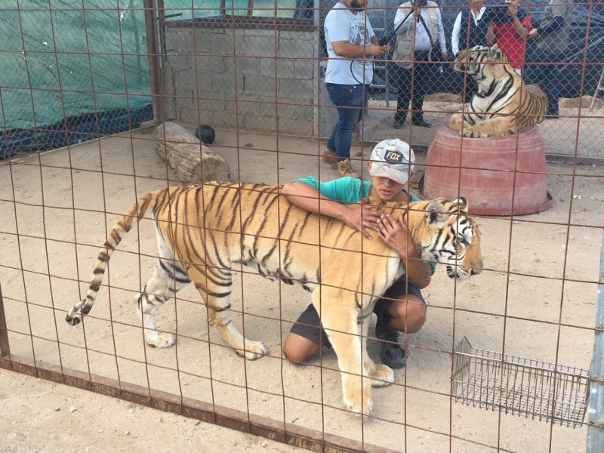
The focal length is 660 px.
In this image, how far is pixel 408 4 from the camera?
7.06 metres

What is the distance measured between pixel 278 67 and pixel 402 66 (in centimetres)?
151

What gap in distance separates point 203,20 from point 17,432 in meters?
6.71

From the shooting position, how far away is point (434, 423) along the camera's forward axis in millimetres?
2801

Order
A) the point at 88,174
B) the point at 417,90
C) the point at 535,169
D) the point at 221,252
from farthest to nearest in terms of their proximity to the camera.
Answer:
1. the point at 417,90
2. the point at 88,174
3. the point at 535,169
4. the point at 221,252

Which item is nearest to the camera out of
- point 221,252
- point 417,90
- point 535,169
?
point 221,252

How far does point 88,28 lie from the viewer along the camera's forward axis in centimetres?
793

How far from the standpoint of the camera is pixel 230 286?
333 centimetres

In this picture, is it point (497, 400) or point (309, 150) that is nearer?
point (497, 400)

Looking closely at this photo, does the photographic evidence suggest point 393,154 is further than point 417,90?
No

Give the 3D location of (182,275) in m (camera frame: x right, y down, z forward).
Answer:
(-0.64, 0.26, 3.51)

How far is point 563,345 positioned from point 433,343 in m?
0.66

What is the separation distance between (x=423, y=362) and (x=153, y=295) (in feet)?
4.66

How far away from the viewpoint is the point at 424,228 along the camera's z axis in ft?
9.64

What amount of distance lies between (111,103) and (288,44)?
2.39 m

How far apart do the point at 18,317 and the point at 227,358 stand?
132 cm

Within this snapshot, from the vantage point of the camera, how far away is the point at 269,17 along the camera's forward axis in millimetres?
8266

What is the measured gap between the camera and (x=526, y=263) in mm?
4496

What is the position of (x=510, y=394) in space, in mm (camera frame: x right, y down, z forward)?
(910, 735, 2887)

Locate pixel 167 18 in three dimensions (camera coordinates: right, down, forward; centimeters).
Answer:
(-183, -284, 902)

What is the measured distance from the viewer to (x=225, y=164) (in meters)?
6.09

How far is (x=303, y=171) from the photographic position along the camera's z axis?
22.0 ft

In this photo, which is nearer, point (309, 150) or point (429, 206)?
point (429, 206)
